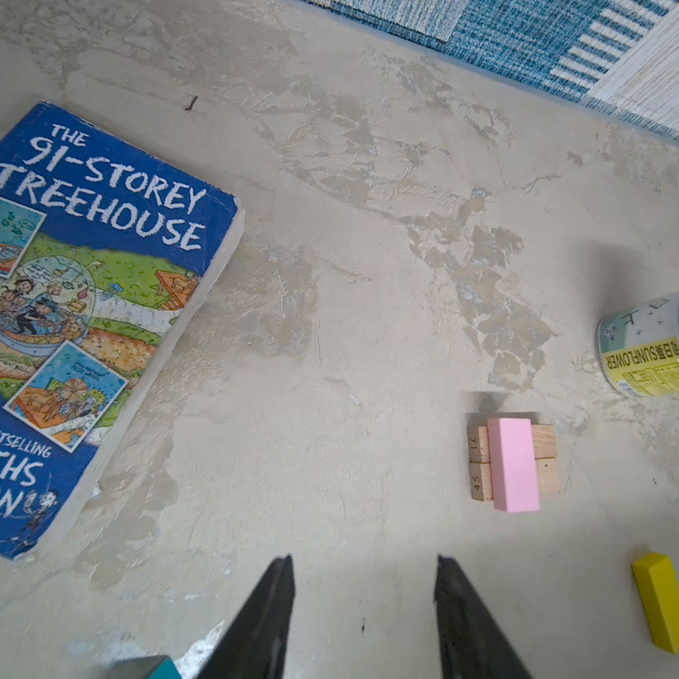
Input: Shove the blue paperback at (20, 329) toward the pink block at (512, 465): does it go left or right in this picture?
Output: right
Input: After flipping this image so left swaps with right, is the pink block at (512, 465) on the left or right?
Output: left
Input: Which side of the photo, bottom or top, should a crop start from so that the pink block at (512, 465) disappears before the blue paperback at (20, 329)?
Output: bottom
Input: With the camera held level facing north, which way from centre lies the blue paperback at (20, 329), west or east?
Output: west
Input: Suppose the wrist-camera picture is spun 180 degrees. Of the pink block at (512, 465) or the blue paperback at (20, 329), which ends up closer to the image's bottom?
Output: the blue paperback
